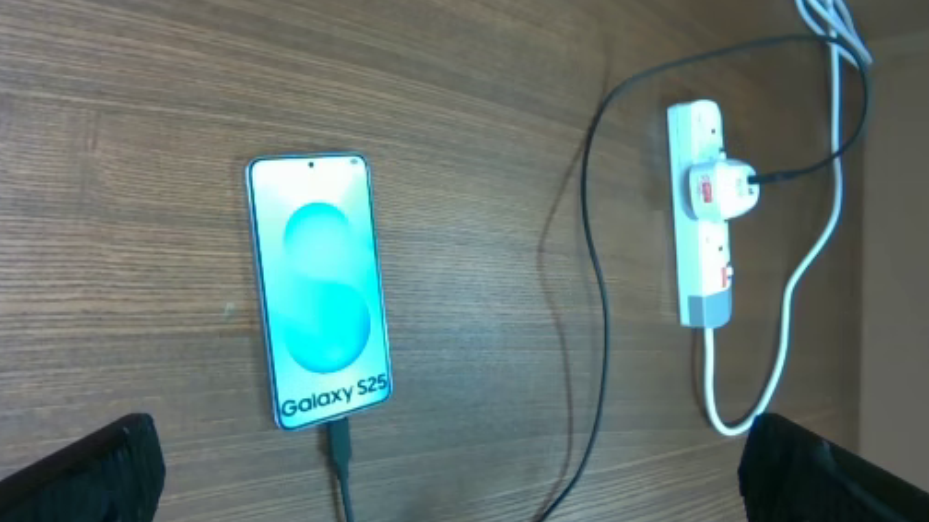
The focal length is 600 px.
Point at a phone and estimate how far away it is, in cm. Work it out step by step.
Pixel: (310, 192)
Edges: (306, 156), (335, 418)
Size in pixels = √((335 − 306)² + (418 − 156)²) = 264 px
True size ≈ 14.6 cm
Depth = focal length × true size / size in pixels = 600 × 14.6 / 264 = 33.2 cm
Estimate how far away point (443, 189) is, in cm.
39.2
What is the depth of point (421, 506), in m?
0.379
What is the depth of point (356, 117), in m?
0.356
